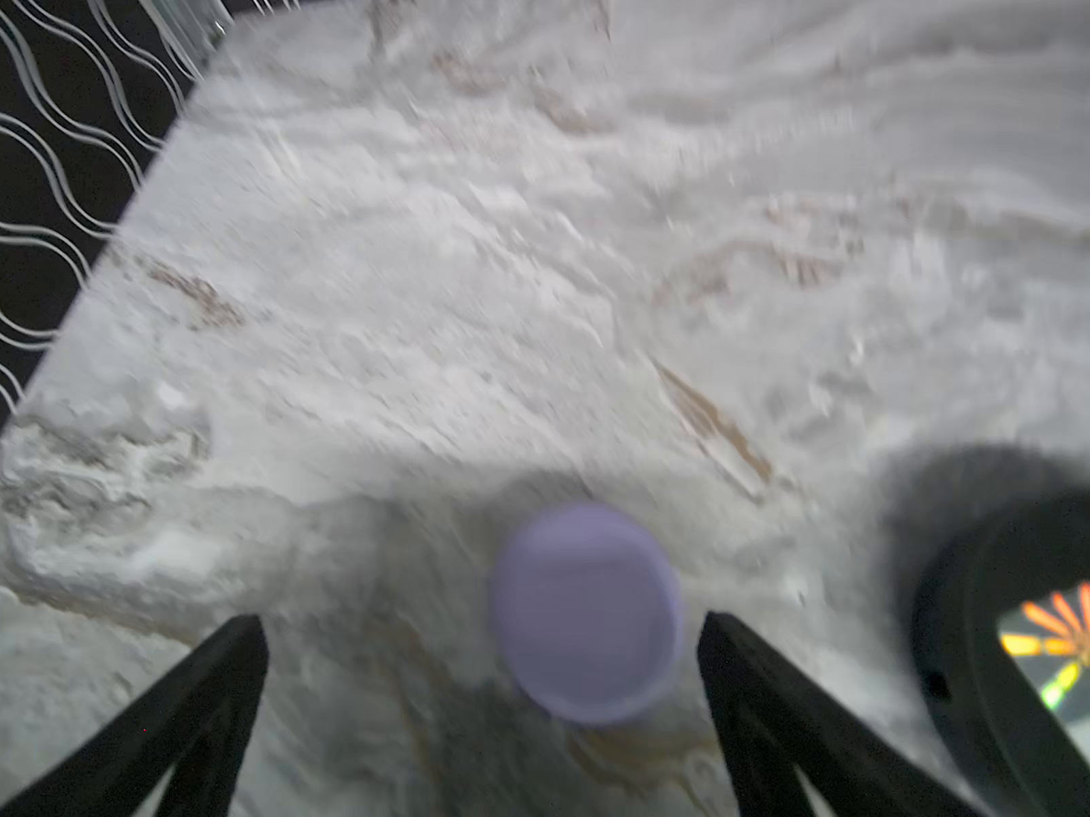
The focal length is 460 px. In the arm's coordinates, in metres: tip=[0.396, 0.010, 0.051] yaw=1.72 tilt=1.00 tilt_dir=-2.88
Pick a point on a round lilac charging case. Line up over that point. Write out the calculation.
Round lilac charging case: pixel (588, 613)
Going straight down, the gripper lands at: (505, 650)
Gap right in the picture ≈ 0.022 m
Gap up in the picture ≈ 0.008 m
Picture right, in the arm's axes = (cos(yaw), sin(yaw)) = (cos(1.72), sin(1.72)) = (-0.149, 0.989)
Picture up, in the arm's axes = (-sin(yaw), cos(yaw)) = (-0.989, -0.149)
Move = gap right × picture right + gap up × picture up = 0.022 × (-0.149, 0.989) + 0.008 × (-0.989, -0.149) = (-0.011, 0.021) m
New position = tip + move = (0.396, 0.010) + (-0.011, 0.021) = (0.385, 0.031) m
Distance to move = √((-0.011)² + 0.021²) = 0.024 m
Lined up before the move (within 0.02 m)? 0.024 ≥ 0.02, so no
